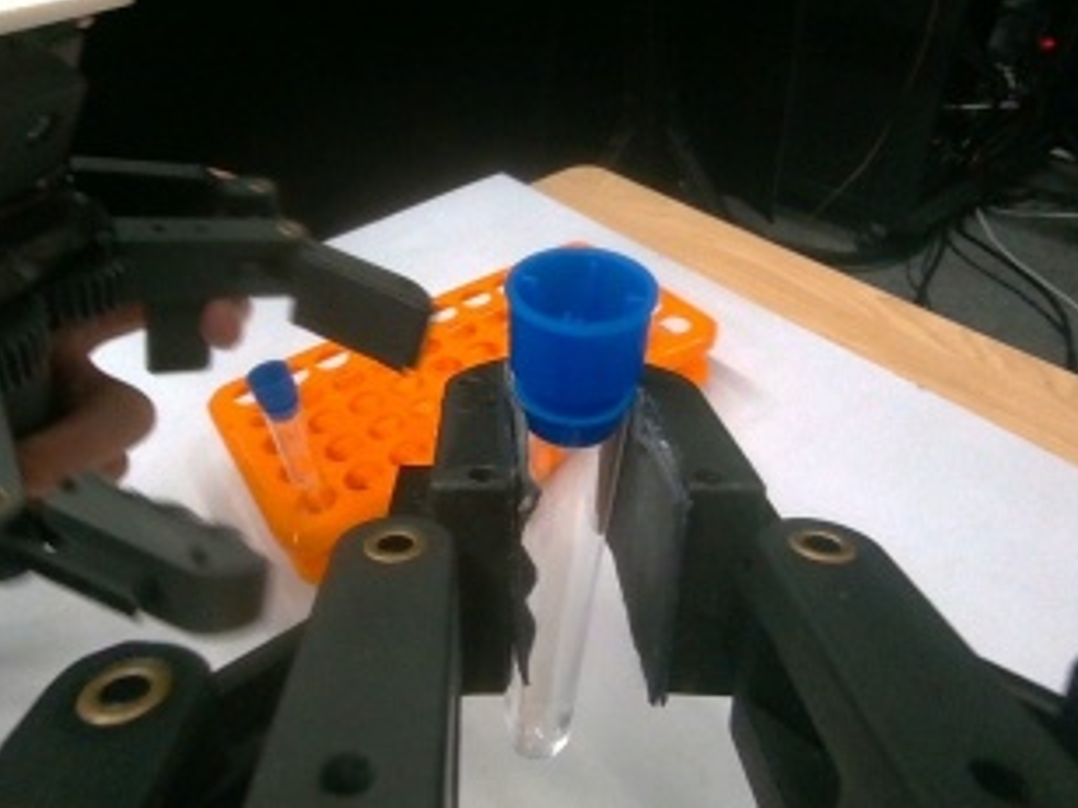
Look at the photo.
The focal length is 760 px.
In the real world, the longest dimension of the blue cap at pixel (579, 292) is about 0.8 inches.
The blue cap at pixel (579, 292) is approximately 0.5 inches in width.
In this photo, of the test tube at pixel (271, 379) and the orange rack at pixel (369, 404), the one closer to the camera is the test tube.
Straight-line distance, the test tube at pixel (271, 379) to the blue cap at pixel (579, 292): 8.7 inches.
